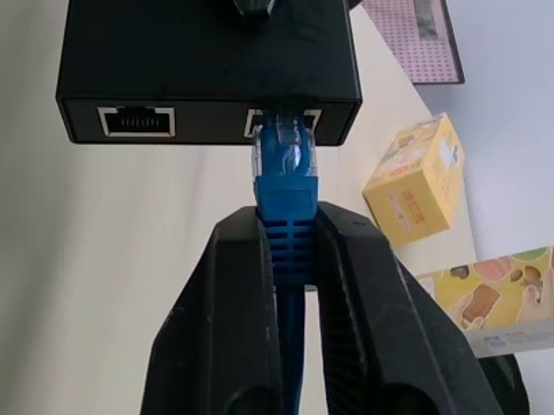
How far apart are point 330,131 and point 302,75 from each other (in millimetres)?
16

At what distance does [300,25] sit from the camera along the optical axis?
10.8 centimetres

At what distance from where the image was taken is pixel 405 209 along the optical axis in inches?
18.81

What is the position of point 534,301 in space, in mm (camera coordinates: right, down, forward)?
(175, 63, 386)

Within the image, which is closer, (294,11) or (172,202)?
(294,11)

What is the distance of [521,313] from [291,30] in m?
0.341

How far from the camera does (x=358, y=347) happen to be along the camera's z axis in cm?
6.5

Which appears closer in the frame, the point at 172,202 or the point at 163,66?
the point at 163,66

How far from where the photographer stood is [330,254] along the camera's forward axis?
0.082 meters

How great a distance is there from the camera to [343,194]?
47.6cm

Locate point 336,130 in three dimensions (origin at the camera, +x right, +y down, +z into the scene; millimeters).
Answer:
(13, -17, 116)

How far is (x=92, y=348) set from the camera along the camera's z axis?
205 mm

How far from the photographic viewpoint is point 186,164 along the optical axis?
0.958ft

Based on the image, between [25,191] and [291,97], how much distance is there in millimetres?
139

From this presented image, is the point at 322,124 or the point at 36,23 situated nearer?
the point at 322,124

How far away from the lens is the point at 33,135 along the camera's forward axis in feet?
0.693

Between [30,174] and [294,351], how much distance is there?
155 mm

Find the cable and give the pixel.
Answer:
(283, 180)
